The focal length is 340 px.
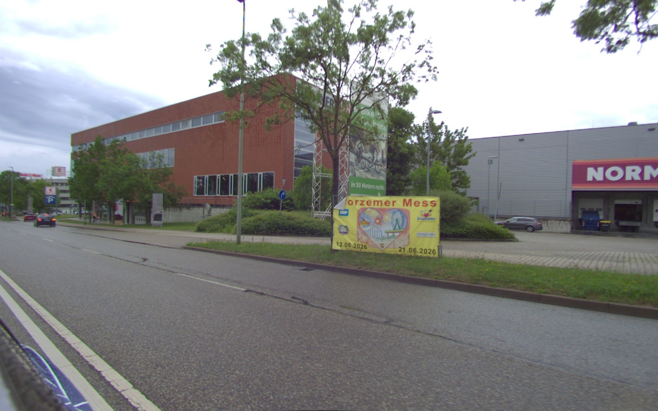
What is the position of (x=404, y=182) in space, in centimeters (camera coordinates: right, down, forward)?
(696, -180, 2946)

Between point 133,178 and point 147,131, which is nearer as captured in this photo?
point 133,178

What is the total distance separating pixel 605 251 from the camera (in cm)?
1339

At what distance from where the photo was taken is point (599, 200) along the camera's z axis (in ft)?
151

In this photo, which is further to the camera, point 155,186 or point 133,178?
point 133,178

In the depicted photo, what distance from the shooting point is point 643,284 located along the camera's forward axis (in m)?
6.24

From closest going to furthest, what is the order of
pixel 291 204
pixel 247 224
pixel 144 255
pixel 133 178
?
1. pixel 144 255
2. pixel 247 224
3. pixel 291 204
4. pixel 133 178

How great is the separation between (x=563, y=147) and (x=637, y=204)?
55.5 ft

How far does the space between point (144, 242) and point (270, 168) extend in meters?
18.2

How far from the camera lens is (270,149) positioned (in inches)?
1440

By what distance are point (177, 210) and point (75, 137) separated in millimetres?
45082

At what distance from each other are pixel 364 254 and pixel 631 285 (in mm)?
6377

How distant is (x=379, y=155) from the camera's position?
23.2m

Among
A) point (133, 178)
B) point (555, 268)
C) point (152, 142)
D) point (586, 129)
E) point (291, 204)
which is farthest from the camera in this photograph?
point (152, 142)

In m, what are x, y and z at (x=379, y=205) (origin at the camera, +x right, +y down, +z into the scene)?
(1.75, 0.04, 10.71)

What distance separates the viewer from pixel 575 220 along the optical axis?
47.1 metres

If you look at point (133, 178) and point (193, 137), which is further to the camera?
point (193, 137)

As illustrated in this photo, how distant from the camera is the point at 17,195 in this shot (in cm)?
7096

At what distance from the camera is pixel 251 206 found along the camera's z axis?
2889 cm

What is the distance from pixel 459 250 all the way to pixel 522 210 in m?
40.6

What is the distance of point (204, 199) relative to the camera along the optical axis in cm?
4356

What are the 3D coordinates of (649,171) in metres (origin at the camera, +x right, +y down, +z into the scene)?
(37.13, -3.69, 38.93)

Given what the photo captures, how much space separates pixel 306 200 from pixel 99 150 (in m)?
31.4
